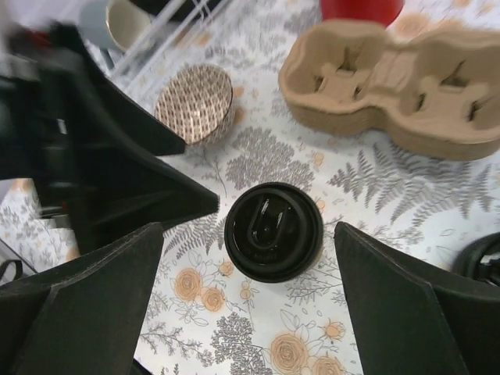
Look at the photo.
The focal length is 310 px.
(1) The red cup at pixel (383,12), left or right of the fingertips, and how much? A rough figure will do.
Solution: Roughly 16 cm to the right for the red cup at pixel (383,12).
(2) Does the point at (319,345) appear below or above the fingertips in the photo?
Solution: In the photo, the point at (319,345) is below the fingertips.
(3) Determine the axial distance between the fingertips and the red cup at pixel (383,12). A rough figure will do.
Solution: It's 32 cm.
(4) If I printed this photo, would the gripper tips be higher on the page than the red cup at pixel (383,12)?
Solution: No.
